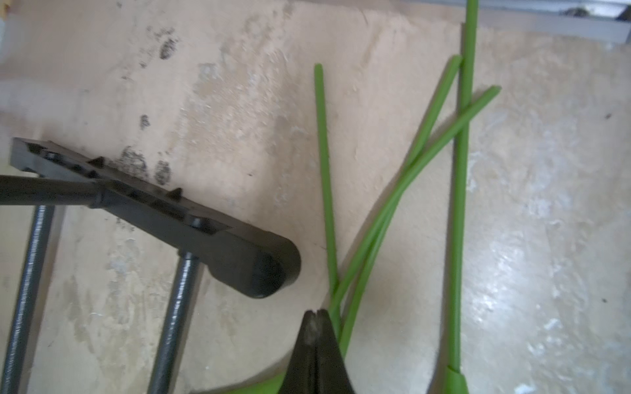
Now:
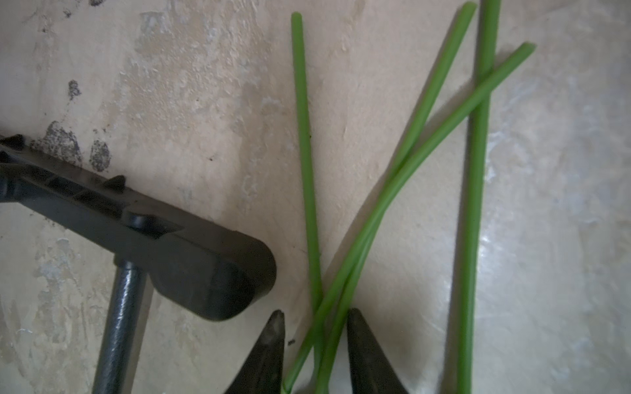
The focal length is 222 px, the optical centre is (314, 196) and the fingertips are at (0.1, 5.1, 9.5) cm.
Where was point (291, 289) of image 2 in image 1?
[312, 279]
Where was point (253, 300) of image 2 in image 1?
[284, 285]
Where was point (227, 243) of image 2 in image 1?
[265, 239]
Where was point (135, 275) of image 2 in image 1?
[192, 265]
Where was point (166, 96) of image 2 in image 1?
[216, 126]
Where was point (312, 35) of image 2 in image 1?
[330, 79]
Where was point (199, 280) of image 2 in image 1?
[244, 267]
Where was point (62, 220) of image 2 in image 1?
[138, 222]
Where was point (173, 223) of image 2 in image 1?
[222, 224]
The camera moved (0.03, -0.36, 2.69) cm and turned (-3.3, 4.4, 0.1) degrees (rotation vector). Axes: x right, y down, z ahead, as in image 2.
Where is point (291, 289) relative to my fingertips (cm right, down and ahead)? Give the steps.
In image 1: (312, 279)
Lens distortion: small
Corrected for the turn = (312, 279) rotated by (3.3, -4.4, -0.1) degrees = (295, 265)
Disparity in y = 265 - 289 = -24 px
Pixels from centre = 265 - 196 = 69 px
Depth = (focal length * move down - pixels from centre * move ahead) / disparity = (222 * (-0.36) - 69 * 2.69) / (-24) = (-79.92 - 185.61) / (-24) = -265.53 / (-24) = 11.1 cm
Right of the camera ~ -1.2 cm
Down from the camera ~ 4.3 cm
From the fingertips = (right, down, depth) - fingertips = (-1.2, 4.3, 11.1) - (0.1, 5.1, 9.5) = (-1.3, -0.8, 1.6) cm
If I closed now, would that point be between the fingertips? no
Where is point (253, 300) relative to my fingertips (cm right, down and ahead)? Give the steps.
In image 1: (284, 285)
Lens distortion: small
Corrected for the turn = (284, 285) rotated by (3.3, -4.4, -0.1) degrees = (267, 272)
Disparity in y = 272 - 300 = -28 px
Pixels from centre = 272 - 196 = 76 px
Depth = (focal length * move down - pixels from centre * move ahead) / disparity = (222 * (-0.36) - 76 * 2.69) / (-28) = (-79.92 - 204.44) / (-28) = -284.36 / (-28) = 10.2 cm
Right of the camera ~ -2.7 cm
Down from the camera ~ 4.4 cm
From the fingertips = (right, down, depth) - fingertips = (-2.7, 4.4, 10.2) - (0.1, 5.1, 9.5) = (-2.8, -0.7, 0.7) cm
If I closed now, would that point be between the fingertips? maybe
